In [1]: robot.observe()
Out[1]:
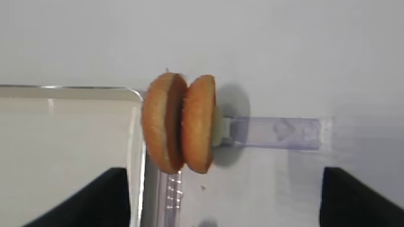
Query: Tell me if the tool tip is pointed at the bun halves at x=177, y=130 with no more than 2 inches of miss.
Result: No.
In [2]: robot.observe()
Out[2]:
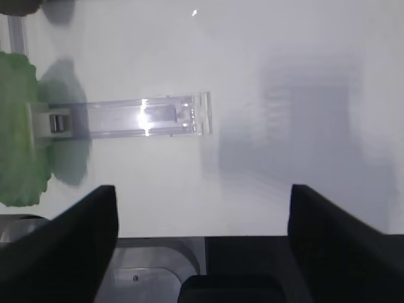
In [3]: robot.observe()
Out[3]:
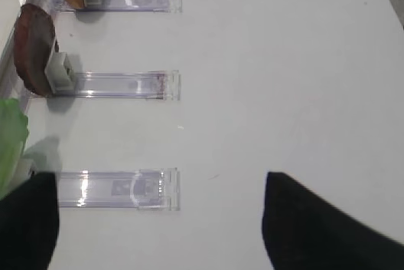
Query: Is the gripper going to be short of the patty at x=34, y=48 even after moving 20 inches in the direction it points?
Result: No.
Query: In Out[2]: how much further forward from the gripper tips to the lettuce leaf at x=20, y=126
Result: Roughly 4.5 inches.
